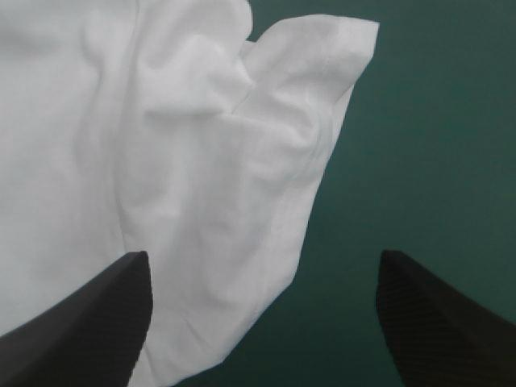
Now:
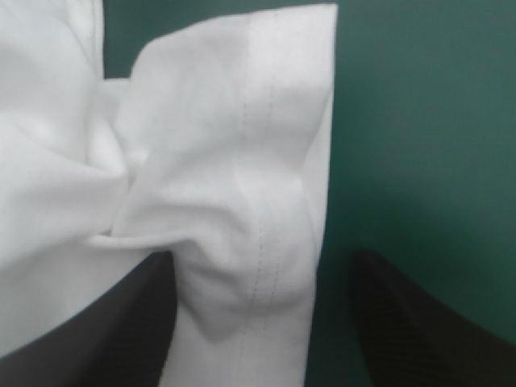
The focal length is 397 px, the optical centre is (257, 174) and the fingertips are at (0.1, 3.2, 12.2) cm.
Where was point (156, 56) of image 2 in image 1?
[283, 27]
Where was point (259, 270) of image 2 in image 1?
[311, 150]
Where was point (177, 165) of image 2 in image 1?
[284, 81]
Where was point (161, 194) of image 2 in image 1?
[271, 95]
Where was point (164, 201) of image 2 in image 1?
[272, 99]
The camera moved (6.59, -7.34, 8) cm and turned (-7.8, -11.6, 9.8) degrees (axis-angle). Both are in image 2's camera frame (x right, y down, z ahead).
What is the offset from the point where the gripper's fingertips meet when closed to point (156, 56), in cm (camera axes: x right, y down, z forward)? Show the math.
Match in image 1: (283, 27)
Lens distortion: small
With the camera's turn undone = (283, 27) rotated by (7.8, 11.6, -9.8) degrees = (337, -53)
Shift in x = 337 - 156 = 181 px
Pixels from centre = 337 - 257 = 80 px
Depth = (focal length × move right - pixels from centre × move ahead) / shift = (397 × 6.59 - 80 × 8) / 181 = (2616.23 - 640) / 181 = 1976.23 / 181 = 10.9 cm
Right of the camera = (x - centre x) × depth / focal length = (156 - 257) × 10.9 / 397 = -2.8 cm
Down from the camera = (y - centre y) × depth / focal length = (56 - 174) × 10.9 / 397 = -3.2 cm
Offset = (right, down, depth) - fingertips = (-2.8, -3.2, 10.9) - (0.1, 3.2, 12.2) = (-2.9, -6.4, -1.3) cm
Would the fingertips close on that exact spot? no
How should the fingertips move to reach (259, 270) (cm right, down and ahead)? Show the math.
Match in image 1: (311, 150)
Lens distortion: small
With the camera's turn undone = (311, 150) rotated by (7.8, 11.6, -9.8) degrees = (388, 76)
Shift in y = 76 - 270 = -194 px
Pixels from centre = 76 - 174 = -98 px
Depth = (focal length × move down - pixels from centre × move ahead) / shift = (397 × (-7.34) - (-98) × 8) / (-194) = (-2913.98 - (-784)) / (-194) = -2129.98 / (-194) = 11.0 cm
Right of the camera = (x - centre x) × depth / focal length = (259 - 257) × 11.0 / 397 = 0.1 cm
Down from the camera = (y - centre y) × depth / focal length = (270 - 174) × 11.0 / 397 = 2.7 cm
Offset = (right, down, depth) - fingertips = (0.1, 2.7, 11.0) - (0.1, 3.2, 12.2) = (0.0, -0.5, -1.2) cm
Would the fingertips close on that exact spot? yes
